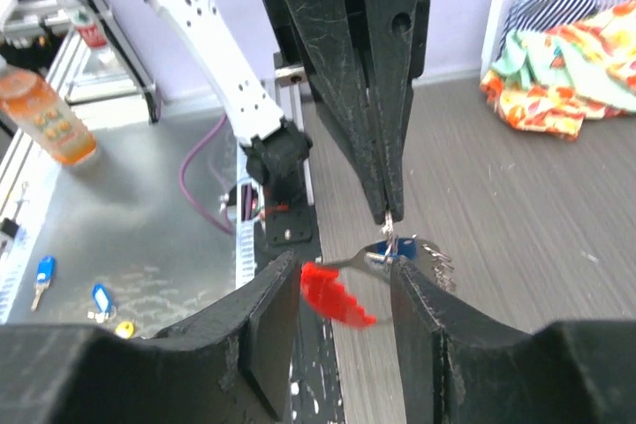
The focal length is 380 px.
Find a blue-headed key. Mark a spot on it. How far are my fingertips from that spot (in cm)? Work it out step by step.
Where the fingertips would meet: pixel (343, 263), depth: about 14.9 cm
Blue-headed key: pixel (45, 271), depth: about 57.7 cm
Ahead = object depth - fingertip depth = 57.7 - 14.9 = 42.8 cm
Right of the fingertips: about -46.4 cm
Down from the fingertips: about 6.6 cm
Distance = sqrt(ahead^2 + right^2 + down^2) = sqrt(42.8^2 + (-46.4)^2 + 6.6^2) = 63.5 cm
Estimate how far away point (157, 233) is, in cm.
61.0
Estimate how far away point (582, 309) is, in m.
0.493
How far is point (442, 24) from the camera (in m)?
0.760
